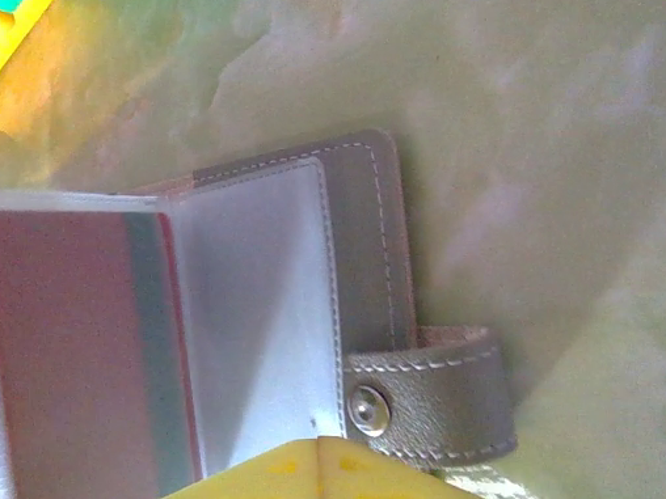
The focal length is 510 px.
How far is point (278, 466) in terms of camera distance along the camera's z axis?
0.077m

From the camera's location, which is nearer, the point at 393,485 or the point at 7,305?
the point at 393,485

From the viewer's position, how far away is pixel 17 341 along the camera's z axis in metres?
0.095

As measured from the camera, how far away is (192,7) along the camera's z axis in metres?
0.138

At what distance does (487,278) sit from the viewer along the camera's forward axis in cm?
9.7

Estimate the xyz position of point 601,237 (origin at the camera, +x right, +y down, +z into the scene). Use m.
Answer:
(0.044, -0.002, 0.086)

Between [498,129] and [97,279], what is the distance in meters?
0.089

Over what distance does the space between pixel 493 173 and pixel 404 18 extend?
3.6 cm

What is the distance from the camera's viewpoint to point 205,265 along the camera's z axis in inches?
4.94

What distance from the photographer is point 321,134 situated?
0.116 metres

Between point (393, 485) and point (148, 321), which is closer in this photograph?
point (393, 485)

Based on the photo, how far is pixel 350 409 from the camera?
0.328 ft

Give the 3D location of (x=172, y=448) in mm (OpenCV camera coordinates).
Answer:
(-39, 49, 122)

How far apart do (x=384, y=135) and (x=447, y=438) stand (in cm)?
6.0

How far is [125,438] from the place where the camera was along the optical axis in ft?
0.365

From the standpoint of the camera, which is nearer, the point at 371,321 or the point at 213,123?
the point at 371,321

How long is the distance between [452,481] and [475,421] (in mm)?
23

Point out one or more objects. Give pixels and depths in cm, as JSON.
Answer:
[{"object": "snap strap", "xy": [437, 394], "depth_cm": 8.9}]
